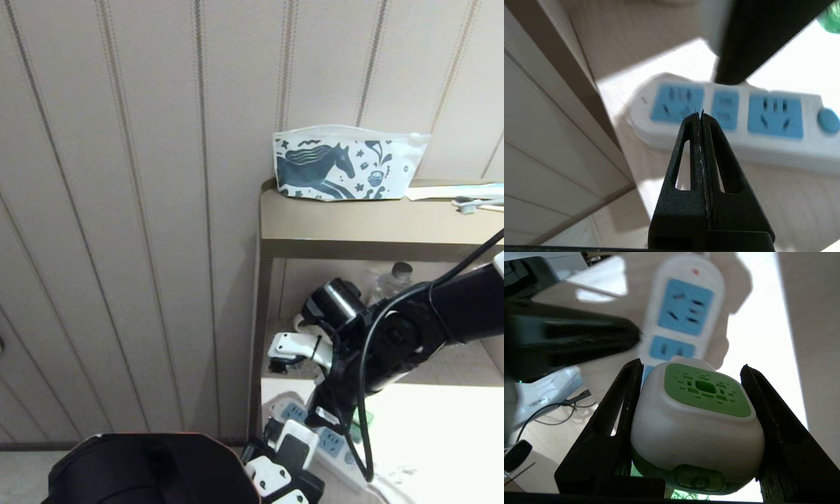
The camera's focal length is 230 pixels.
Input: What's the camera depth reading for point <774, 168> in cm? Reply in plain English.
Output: About 16.6 centimetres from the camera.
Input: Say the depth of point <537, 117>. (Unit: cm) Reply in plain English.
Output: Depth: 42.2 centimetres.
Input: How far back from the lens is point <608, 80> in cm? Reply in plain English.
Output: The depth is 23.2 centimetres.
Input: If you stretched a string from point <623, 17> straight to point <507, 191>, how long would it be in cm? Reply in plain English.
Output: About 48.2 centimetres.
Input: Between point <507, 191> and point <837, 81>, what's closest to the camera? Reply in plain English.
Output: Point <837, 81> is closer to the camera.
